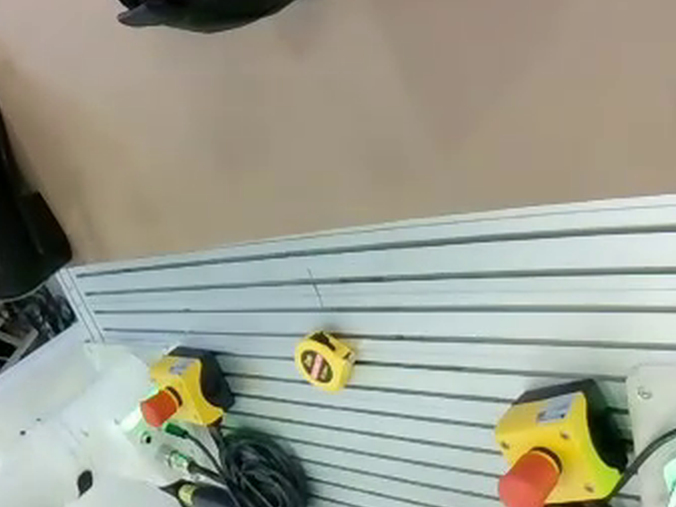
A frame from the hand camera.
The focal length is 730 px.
I need to know which of the point at x=450, y=157 and the slatted panel at x=564, y=333 is farther from the camera. -> the slatted panel at x=564, y=333
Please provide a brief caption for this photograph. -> Workbench with yellow devices and coiled cable
For this image, determine the depth of the point at x=638, y=435. -> That's 51.2 cm.
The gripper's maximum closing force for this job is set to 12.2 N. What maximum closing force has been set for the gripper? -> 12.2 N
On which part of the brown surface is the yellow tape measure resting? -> The yellow tape measure is not on the brown surface; it rests on the pale grooved panel.
How far is it from the slatted panel at x=564, y=333 over to the point at x=400, y=305? -> It comes to 15.5 cm.
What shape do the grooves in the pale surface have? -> The grooves are long, straight, narrow lines that run roughly parallel to one another.
